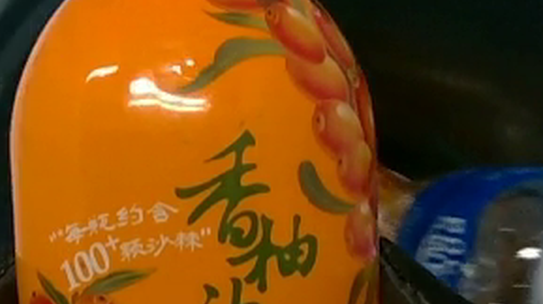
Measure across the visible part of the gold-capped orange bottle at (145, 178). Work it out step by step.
Physical span ~ 5.7 cm
Endpoints: (13, 185), (373, 168)
Span in the image = sqrt((373 - 13)**2 + (185 - 168)**2) = 360 px
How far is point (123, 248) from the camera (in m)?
0.102
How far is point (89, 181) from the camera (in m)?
0.103
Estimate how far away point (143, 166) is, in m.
0.101
